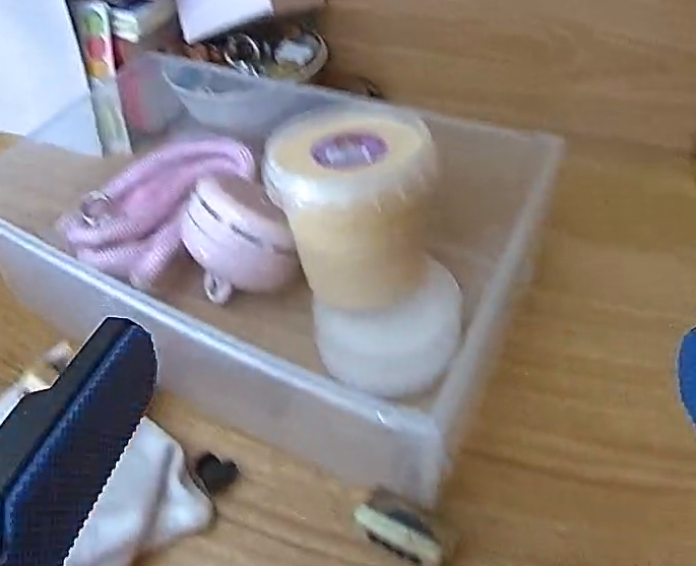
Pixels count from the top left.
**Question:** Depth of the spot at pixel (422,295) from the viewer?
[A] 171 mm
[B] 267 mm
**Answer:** B

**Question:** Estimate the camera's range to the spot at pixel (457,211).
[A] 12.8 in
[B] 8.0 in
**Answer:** A

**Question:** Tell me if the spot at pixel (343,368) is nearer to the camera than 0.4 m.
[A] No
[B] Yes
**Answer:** B

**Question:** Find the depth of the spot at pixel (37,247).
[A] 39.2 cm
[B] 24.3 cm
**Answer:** B

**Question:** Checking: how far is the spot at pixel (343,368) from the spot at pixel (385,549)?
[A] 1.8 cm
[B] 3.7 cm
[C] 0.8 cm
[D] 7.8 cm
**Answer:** D

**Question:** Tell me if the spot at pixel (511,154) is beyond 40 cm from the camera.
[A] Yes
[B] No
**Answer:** B

